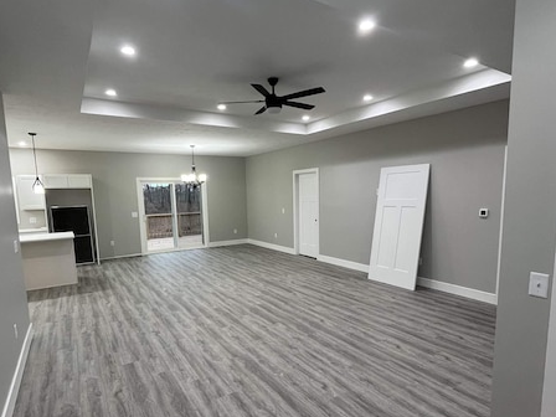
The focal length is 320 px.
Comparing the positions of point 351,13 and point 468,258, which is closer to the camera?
point 351,13

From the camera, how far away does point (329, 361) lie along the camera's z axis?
284cm

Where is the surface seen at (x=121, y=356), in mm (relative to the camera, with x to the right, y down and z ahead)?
(-1522, 1446, 2964)

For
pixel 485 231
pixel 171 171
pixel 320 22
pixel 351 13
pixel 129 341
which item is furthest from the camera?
pixel 171 171

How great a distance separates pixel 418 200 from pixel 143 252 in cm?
658

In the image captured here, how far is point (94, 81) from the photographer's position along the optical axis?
380 centimetres

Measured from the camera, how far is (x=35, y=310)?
4.24 meters

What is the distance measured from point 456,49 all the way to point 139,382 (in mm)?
3865

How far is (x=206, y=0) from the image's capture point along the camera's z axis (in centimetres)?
234

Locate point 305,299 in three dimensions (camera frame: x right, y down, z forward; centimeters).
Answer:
(40, 134, 457)

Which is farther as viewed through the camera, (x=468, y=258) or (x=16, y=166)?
(x=16, y=166)

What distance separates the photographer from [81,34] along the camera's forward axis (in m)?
2.22

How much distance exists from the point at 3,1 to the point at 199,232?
858 centimetres

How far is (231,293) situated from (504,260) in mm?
3856

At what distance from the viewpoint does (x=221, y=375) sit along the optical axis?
8.68 feet

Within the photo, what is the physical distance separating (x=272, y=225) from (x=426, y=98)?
5252 mm

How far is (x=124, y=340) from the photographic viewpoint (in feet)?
10.9

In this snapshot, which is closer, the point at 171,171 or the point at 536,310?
the point at 536,310

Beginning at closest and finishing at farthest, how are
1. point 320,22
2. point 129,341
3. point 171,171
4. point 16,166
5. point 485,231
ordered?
point 320,22 < point 129,341 < point 485,231 < point 16,166 < point 171,171

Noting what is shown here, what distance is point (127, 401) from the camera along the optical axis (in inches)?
90.3

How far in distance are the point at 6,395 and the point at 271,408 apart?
73.3 inches

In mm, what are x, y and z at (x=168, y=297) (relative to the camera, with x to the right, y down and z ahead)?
(-1685, 1377, 4778)

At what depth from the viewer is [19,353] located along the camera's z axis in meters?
2.70
